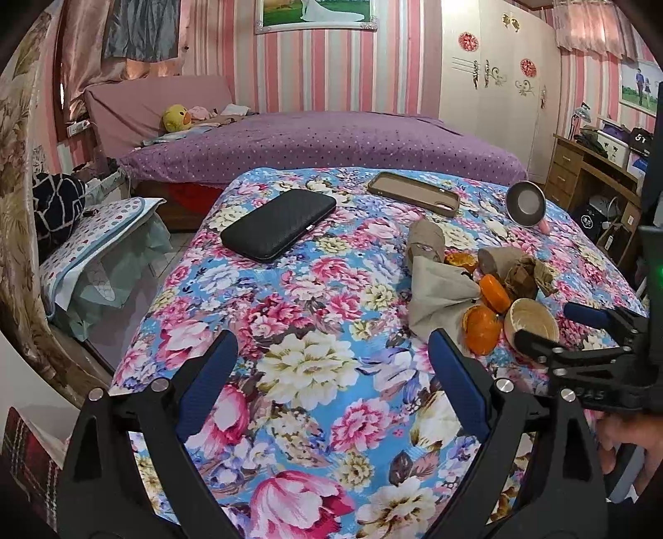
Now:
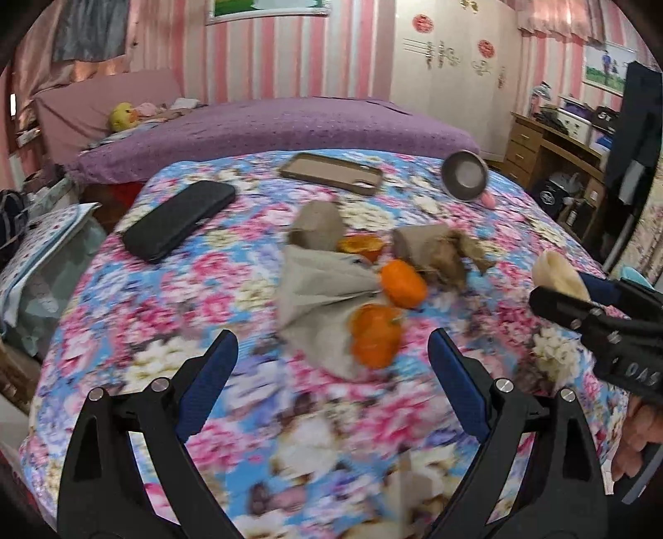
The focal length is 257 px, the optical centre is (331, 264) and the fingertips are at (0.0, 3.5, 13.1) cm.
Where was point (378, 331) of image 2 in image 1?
[485, 326]
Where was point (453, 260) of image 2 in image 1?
[526, 280]
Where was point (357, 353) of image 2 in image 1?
[466, 345]
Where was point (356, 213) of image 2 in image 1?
[444, 232]
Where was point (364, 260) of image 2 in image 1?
[468, 273]
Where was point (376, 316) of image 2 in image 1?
[485, 315]
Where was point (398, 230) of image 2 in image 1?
[485, 251]
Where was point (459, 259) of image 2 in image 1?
[532, 280]
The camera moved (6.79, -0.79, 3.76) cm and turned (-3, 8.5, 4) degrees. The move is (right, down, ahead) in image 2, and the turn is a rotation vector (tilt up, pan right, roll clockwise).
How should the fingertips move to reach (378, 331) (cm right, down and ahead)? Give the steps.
Match in image 1: (485, 326)
Lens distortion: too large to triangulate
Depth ≈ 14.1 cm
Right of the camera ≈ 2.7 cm
Down from the camera ≈ 3.8 cm
From the fingertips = (right, down, depth) - fingertips = (2.7, 3.8, 14.1) - (0.0, 3.5, 13.1) = (2.7, 0.3, 1.0) cm
Would closing now pinch that exact spot? maybe
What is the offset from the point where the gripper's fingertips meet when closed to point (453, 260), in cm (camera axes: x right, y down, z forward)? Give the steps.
Match in image 1: (526, 280)
Lens distortion: too large to triangulate
Depth ≈ 18.3 cm
Right of the camera ≈ 9.5 cm
Down from the camera ≈ -0.3 cm
From the fingertips = (right, down, depth) - fingertips = (9.5, -0.3, 18.3) - (0.0, 3.5, 13.1) = (9.5, -3.8, 5.2) cm
Would closing now pinch that exact spot? no
